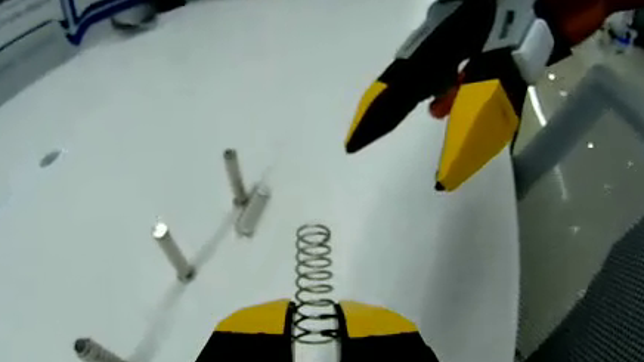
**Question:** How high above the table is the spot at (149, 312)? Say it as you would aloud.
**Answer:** Zero centimetres

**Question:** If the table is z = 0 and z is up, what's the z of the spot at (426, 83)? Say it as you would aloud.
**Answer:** Thirteen centimetres

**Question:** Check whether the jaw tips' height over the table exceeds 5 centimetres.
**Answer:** Yes

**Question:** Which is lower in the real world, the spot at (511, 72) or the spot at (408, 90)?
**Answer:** The spot at (408, 90)

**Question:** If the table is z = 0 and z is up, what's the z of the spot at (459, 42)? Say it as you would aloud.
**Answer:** Fifteen centimetres

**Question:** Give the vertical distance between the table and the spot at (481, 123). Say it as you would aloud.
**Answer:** Fifteen centimetres

